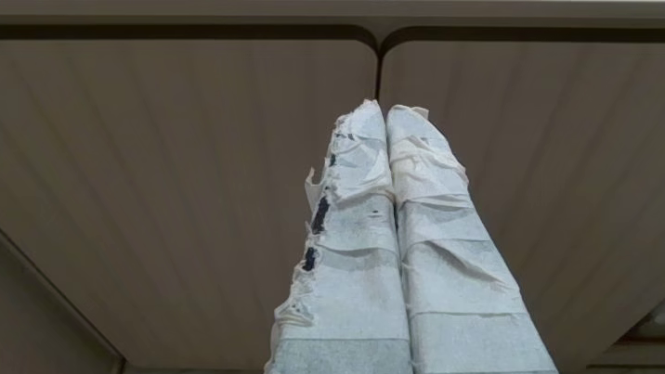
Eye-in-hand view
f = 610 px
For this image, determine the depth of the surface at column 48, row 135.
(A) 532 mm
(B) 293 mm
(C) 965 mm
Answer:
A
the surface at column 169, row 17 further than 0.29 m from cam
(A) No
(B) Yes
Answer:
B
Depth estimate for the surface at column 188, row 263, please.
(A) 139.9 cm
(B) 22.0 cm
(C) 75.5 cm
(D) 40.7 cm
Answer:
C
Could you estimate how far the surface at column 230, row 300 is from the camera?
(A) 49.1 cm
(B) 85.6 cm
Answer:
B
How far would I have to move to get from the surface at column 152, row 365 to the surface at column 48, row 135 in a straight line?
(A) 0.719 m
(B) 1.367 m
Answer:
A
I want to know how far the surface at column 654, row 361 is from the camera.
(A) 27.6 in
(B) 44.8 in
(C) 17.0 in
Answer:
B
